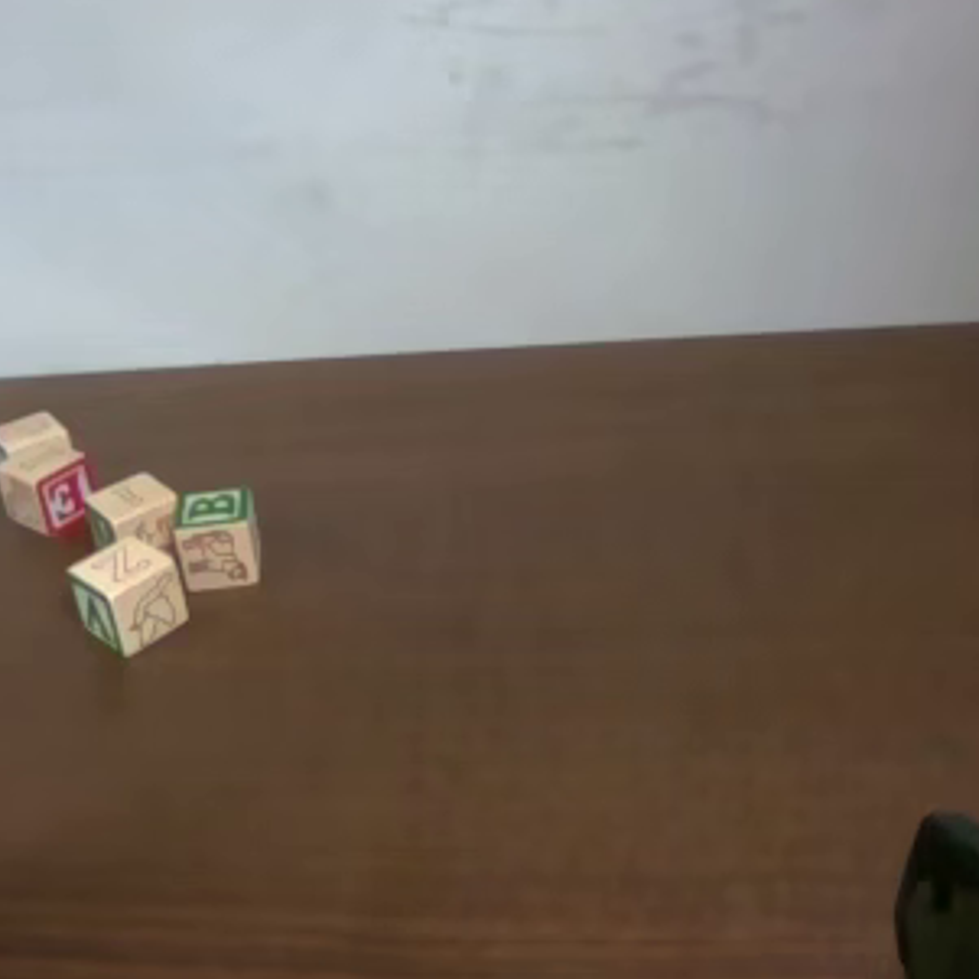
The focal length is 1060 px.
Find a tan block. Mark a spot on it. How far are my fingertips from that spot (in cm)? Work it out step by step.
Where the fingertips would meet: pixel (385, 862), depth ≈ 9.5 cm
Tan block: pixel (125, 577), depth ≈ 39.3 cm
Forward = object depth − fingertip depth = 39.3 − 9.5 = 29.8 cm
Right of the fingertips ≈ -9.7 cm
Down from the fingertips ≈ 0.3 cm
Distance = √(forward² + right² + down²) = √(29.8² + (-9.7)² + 0.3²) = 31.3 cm
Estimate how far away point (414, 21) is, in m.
0.537
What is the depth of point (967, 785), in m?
0.310
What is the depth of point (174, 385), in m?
0.620
